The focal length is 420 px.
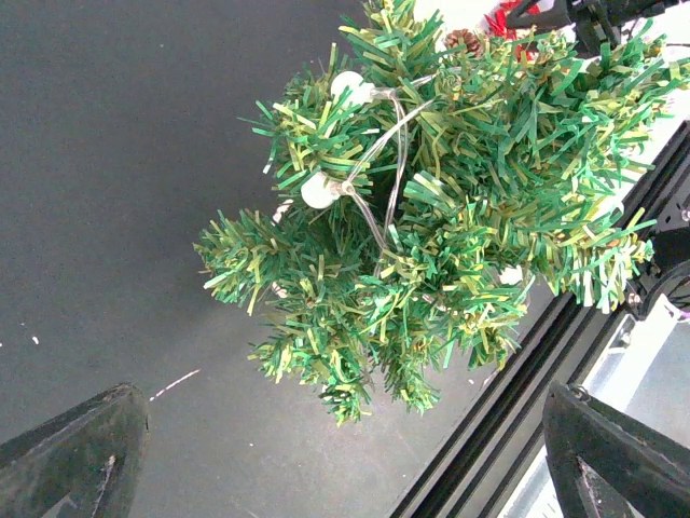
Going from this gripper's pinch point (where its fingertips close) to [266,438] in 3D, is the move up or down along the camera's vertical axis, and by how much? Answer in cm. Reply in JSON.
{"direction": "down", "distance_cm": 11.5}

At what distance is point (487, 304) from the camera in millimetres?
143

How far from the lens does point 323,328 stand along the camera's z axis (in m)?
0.181

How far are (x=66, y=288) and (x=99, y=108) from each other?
147 mm

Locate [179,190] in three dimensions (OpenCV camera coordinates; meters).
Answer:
(-0.140, -0.060, 0.355)

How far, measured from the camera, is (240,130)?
0.382m

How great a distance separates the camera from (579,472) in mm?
82

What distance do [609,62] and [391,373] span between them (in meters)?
0.170

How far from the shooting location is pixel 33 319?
11.96 inches

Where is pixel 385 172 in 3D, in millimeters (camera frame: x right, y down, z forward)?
(16, -37, 177)

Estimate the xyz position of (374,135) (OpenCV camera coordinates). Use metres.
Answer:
(0.012, -0.053, 0.178)

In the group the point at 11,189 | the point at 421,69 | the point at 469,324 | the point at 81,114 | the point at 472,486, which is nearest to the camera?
the point at 469,324

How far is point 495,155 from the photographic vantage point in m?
0.149

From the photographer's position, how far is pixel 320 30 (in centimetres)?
42.8

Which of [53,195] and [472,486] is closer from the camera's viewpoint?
[53,195]

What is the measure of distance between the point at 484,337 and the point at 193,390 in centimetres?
24.8

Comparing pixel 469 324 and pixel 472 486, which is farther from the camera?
pixel 472 486

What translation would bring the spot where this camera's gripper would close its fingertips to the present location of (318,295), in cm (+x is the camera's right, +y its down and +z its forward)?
(-1.2, -2.0, 7.3)

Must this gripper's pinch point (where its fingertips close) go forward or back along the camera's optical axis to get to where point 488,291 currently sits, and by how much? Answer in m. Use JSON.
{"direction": "forward", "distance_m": 0.047}

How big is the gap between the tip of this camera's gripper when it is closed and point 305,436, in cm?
29.7

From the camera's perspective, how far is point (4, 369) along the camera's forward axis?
0.963 ft

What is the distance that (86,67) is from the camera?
340mm

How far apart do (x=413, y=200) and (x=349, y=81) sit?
5.4 cm

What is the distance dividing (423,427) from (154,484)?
23.8 cm

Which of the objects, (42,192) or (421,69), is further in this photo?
(42,192)

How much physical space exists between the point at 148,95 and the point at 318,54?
6.66 inches

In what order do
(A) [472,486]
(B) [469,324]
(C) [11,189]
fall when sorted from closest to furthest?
(B) [469,324] → (C) [11,189] → (A) [472,486]
